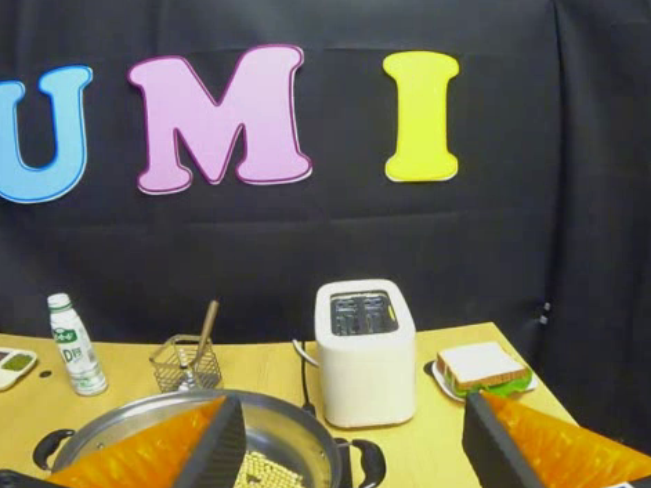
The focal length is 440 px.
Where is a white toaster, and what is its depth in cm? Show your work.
Pixel: (366, 349)
Edges: (316, 358), (417, 348)
Apparent span = sqrt((417 - 316)^2 + (358 - 348)^2) = 101 px
True span ≈ 12.4 cm
Depth = focal length * true span / apparent span = 440 * 12.4 / 101 = 54.0 cm
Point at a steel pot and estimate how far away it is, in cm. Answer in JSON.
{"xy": [300, 444], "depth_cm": 41.2}
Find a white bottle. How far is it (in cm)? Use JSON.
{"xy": [75, 346], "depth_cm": 59.7}
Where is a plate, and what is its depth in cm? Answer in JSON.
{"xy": [448, 383], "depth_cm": 60.2}
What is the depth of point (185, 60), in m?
0.855
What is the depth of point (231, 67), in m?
0.872
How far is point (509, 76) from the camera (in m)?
0.960
